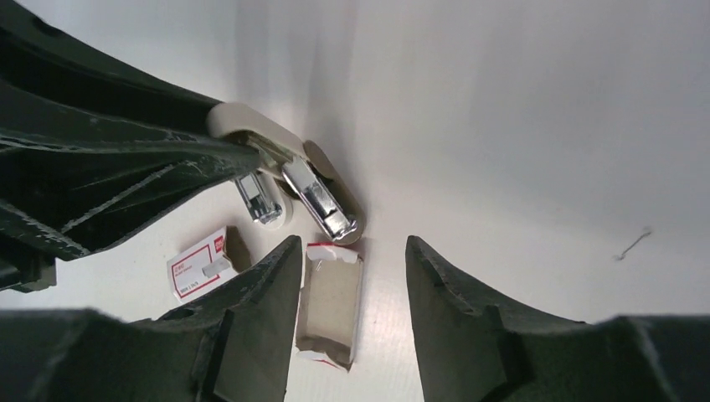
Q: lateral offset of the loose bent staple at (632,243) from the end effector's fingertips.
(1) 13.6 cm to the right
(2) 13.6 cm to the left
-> (1)
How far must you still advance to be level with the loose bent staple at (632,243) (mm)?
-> 12 mm
